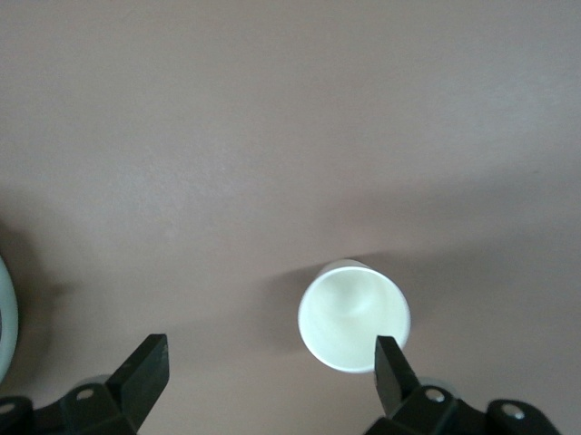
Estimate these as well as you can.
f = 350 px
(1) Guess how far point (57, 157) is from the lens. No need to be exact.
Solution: Approximately 33 cm
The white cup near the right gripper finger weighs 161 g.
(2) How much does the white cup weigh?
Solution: The white cup weighs 161 g.
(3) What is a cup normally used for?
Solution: It is normally used for holding drinks.
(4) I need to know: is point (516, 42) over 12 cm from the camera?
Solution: Yes
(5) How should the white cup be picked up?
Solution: Grip it gently by its sides or rim and keep it upright so it doesn't tip over.
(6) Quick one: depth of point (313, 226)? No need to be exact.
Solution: Approximately 33 cm
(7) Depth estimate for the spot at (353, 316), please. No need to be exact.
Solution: Approximately 33 cm
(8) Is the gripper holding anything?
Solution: No, the black jaws are open with nothing gripped between them.
